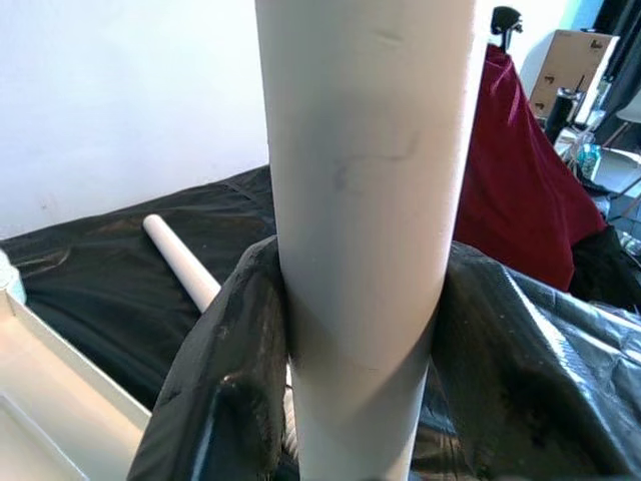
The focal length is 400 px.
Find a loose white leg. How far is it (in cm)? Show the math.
Pixel: (179, 256)
Edges: (170, 267), (192, 252)
Span in pixels = √((192 − 170)² + (267 − 252)²) = 27 px
Actual span ≈ 3.3 cm
Depth = focal length × actual span ÷ span in pixels = 400 × 3.3 ÷ 27 = 48.9 cm
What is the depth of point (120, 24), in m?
0.61
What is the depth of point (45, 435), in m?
0.33
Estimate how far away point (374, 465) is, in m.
0.09
